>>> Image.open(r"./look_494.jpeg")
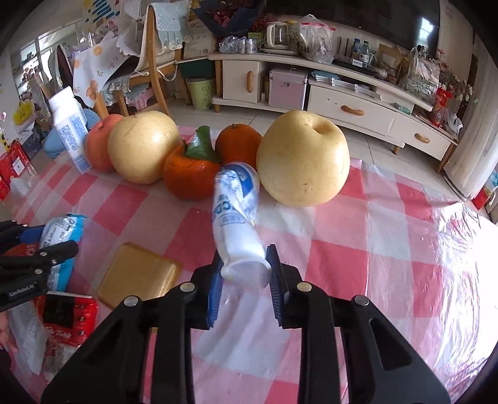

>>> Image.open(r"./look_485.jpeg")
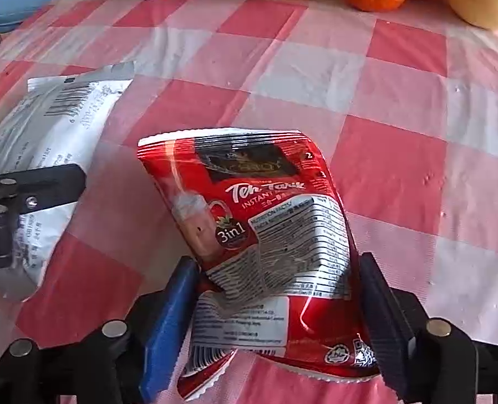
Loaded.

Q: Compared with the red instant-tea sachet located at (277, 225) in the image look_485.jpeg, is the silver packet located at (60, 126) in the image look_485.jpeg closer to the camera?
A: Nope.
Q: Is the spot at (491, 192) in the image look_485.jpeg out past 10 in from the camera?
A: Nope.
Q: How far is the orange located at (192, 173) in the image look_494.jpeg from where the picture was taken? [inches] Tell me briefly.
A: 6.0 in or so.
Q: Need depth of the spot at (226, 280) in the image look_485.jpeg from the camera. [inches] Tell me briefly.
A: Maybe 4.4 in.
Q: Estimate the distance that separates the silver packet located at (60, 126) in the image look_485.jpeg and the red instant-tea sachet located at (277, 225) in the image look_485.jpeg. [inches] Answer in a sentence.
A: That's roughly 4.8 in.
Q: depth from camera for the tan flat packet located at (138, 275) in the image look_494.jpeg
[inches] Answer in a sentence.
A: It's about 4.7 in away.
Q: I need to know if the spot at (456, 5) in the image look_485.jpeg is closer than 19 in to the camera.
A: Yep.
